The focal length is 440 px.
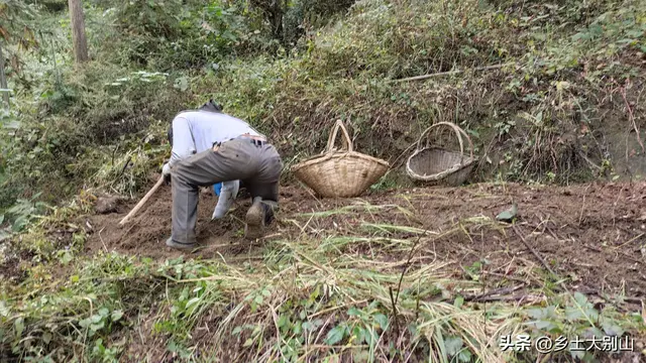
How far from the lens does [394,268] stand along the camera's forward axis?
2.43 m

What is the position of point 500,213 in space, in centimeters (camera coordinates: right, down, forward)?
(113, 20, 284)

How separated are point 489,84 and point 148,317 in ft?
12.3

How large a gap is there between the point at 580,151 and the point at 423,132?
1.36 m

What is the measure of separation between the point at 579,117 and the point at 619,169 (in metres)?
0.55

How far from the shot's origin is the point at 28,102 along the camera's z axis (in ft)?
19.6

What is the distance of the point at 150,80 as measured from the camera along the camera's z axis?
5922mm

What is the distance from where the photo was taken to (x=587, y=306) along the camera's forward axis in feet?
5.76

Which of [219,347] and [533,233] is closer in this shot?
[219,347]

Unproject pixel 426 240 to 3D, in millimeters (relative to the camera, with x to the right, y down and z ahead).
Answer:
(610, 348, 2613)

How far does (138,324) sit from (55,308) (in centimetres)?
47

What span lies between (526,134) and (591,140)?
52cm

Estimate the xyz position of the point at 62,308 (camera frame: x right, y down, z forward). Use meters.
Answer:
(-1.42, 0.69, 2.42)

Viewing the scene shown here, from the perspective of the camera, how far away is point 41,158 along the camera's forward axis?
17.7 ft

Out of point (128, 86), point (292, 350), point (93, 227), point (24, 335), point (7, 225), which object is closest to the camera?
point (292, 350)

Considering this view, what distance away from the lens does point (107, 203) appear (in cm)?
399

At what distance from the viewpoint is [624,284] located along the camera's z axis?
2033 mm

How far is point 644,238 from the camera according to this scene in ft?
7.92

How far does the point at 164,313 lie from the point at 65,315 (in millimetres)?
580

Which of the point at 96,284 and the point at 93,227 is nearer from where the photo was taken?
the point at 96,284

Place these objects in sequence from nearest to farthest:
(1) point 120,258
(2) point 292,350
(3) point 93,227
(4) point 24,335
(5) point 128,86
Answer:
(2) point 292,350, (4) point 24,335, (1) point 120,258, (3) point 93,227, (5) point 128,86

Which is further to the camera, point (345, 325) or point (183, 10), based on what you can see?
point (183, 10)

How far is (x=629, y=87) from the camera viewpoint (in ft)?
12.4
